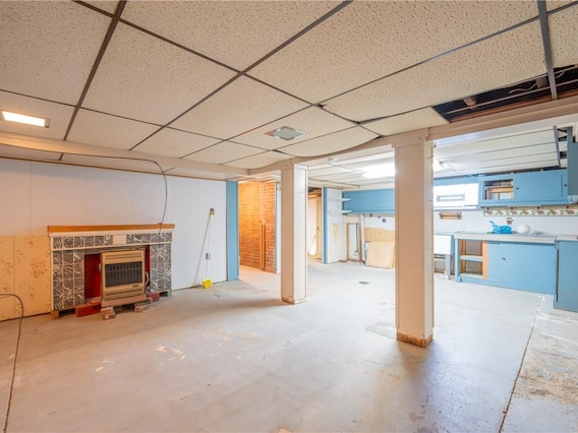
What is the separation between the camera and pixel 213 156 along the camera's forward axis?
12.6ft

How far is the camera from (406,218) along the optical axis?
2.83m

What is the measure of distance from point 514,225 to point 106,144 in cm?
731

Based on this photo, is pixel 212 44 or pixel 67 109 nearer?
pixel 212 44

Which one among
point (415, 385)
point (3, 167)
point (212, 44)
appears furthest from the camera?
point (3, 167)

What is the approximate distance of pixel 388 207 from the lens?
7.04 meters

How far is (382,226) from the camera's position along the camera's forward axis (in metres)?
7.68

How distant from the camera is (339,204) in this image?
8250mm

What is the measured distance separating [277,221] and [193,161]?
2.73 metres

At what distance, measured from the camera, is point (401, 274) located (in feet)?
9.40

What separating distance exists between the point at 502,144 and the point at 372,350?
2910 mm

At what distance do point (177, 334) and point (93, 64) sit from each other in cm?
270

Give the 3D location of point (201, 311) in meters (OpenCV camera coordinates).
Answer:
(-1.24, 1.36, 3.86)

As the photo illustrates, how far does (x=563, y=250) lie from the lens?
390 cm

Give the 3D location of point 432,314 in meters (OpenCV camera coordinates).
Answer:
(1.59, 1.08, 2.94)

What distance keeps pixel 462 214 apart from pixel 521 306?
2.70 m

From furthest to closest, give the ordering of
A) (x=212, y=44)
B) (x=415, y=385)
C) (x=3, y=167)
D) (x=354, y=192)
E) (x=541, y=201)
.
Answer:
(x=354, y=192) > (x=541, y=201) > (x=3, y=167) > (x=415, y=385) > (x=212, y=44)

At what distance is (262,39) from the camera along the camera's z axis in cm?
132

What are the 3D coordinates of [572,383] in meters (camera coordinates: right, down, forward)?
(2.31, 1.36, 2.15)

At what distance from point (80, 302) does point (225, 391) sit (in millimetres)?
2988

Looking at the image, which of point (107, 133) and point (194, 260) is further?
point (194, 260)

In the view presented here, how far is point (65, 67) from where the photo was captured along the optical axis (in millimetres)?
1591

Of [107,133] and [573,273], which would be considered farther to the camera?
[573,273]
